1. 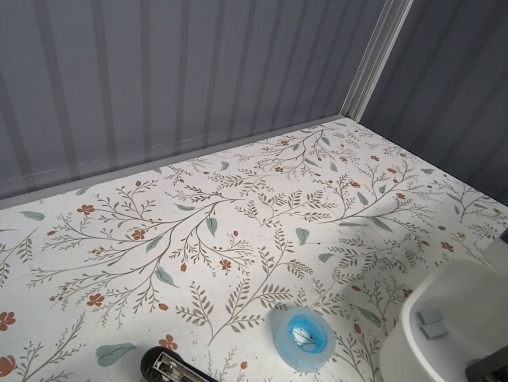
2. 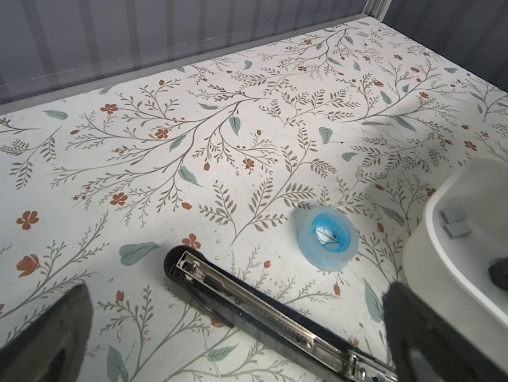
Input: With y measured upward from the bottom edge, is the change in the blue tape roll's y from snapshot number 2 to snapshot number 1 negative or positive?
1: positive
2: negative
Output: 2
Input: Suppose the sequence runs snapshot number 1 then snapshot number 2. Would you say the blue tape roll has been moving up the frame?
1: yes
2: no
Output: 1
